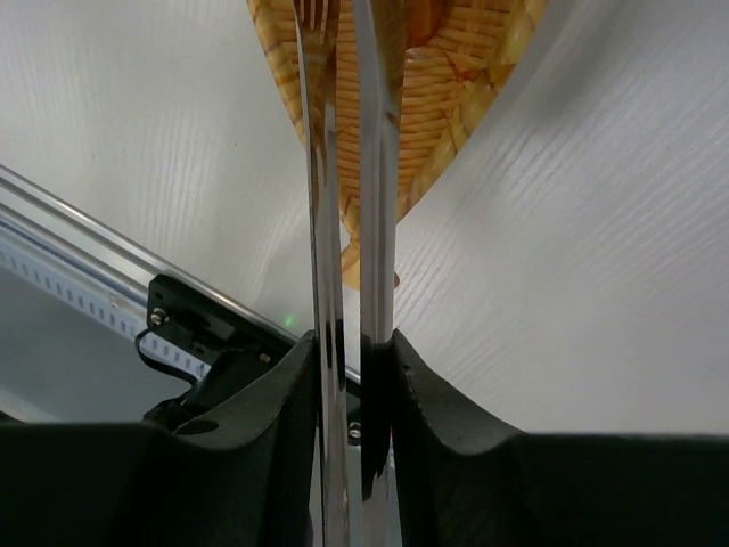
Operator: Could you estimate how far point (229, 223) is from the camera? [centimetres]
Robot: About 27 cm
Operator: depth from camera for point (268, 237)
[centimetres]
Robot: About 26 cm
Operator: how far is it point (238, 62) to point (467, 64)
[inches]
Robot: About 4 in
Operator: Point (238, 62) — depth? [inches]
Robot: About 8 in
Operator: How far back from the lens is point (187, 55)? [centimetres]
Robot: About 21 cm
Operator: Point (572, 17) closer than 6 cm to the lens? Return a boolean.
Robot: False
